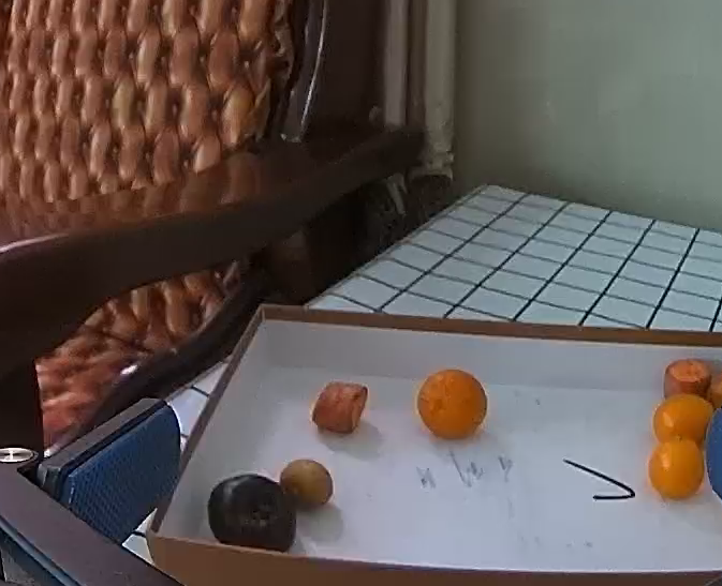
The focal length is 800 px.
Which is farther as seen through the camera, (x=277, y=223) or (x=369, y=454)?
(x=277, y=223)

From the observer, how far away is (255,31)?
29.51 inches

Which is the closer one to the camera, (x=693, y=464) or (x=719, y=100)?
(x=693, y=464)

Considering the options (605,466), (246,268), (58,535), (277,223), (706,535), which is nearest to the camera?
(58,535)

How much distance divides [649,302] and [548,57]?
0.329 metres

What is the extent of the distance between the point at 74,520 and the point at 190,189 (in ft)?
1.893

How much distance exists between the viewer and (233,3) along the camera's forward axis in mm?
758

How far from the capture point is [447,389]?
0.448 metres

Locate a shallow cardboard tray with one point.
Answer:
(233, 546)

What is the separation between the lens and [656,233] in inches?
29.33

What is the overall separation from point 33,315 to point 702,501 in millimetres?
395

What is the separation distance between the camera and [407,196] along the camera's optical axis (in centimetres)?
91.6

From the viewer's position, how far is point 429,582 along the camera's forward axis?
0.320 m

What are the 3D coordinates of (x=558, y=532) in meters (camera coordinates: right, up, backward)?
(0.097, -0.124, -0.386)

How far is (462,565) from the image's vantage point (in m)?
0.371

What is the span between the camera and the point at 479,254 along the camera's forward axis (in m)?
0.702

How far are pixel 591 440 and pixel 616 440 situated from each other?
1.5 centimetres

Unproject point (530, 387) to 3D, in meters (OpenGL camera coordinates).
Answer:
(0.107, -0.061, -0.500)
